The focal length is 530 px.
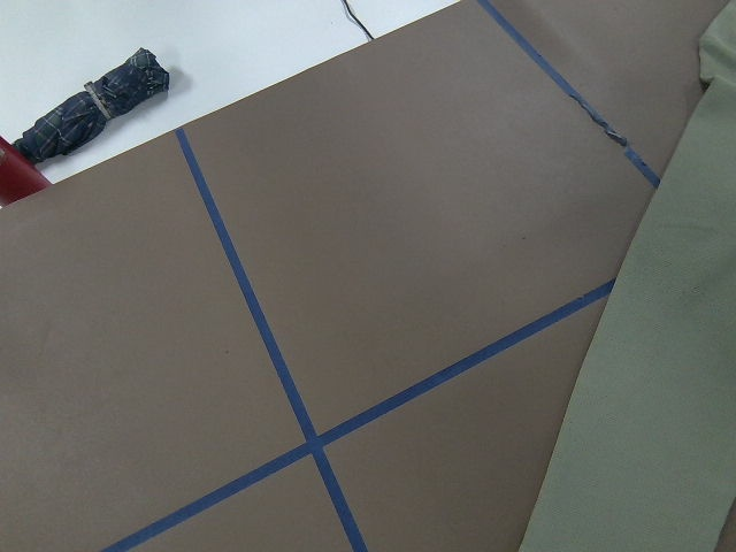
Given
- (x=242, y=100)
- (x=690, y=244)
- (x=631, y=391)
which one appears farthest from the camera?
(x=242, y=100)

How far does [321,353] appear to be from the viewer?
482mm

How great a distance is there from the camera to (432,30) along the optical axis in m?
0.642

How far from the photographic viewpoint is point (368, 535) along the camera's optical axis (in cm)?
41.5

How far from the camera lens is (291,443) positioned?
17.74 inches

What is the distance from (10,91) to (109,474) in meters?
0.683

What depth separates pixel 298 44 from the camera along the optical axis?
0.808m

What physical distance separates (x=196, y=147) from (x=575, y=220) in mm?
413

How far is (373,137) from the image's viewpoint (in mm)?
582

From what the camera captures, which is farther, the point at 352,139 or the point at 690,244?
the point at 352,139

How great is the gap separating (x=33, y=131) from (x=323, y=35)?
0.432 metres

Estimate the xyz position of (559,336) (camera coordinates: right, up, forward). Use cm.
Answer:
(16.6, -5.0, 46.6)

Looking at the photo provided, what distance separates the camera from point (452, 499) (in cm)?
41.9

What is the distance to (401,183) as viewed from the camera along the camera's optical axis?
55.2 cm

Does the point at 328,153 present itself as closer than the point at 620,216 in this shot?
No

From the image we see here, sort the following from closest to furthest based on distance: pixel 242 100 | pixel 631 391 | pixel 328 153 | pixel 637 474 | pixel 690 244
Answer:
pixel 637 474 < pixel 631 391 < pixel 690 244 < pixel 328 153 < pixel 242 100

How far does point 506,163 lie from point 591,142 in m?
0.090

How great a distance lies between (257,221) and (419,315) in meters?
0.196

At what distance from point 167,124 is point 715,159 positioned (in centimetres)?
68.1

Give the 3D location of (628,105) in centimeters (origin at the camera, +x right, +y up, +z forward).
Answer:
(27.4, 18.3, 56.3)

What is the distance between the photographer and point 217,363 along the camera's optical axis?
0.488 m

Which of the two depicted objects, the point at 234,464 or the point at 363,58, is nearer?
the point at 234,464

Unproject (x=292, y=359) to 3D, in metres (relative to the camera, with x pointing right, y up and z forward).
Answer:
(-0.069, -0.072, 0.483)
